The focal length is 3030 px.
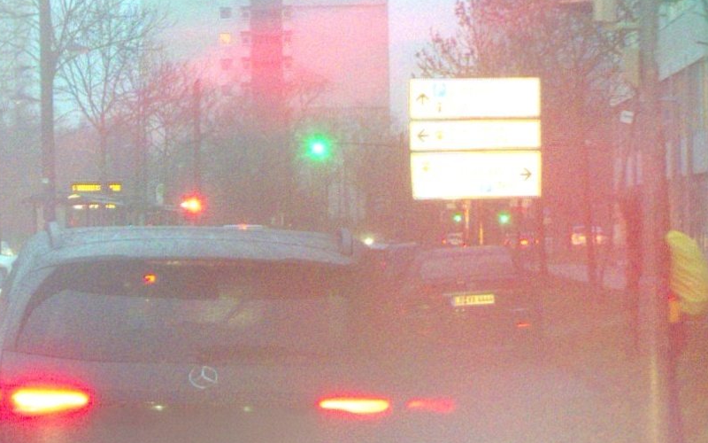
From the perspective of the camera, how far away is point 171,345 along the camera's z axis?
29.5 feet

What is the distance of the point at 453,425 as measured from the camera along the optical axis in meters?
9.08

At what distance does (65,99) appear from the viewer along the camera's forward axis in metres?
8.93

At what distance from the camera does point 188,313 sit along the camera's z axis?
9.00 m

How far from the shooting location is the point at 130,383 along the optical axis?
29.3 ft

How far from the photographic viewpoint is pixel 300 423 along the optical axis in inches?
355

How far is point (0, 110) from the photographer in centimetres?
893

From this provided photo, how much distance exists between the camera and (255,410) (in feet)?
29.5

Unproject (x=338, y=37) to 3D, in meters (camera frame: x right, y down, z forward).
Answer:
(-0.33, -3.84, 63.99)

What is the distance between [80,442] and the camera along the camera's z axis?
899 centimetres

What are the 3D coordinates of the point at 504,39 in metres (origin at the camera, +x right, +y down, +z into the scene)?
(3.15, -3.80, 63.96)

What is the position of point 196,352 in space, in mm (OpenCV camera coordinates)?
(-468, 385, 8974)
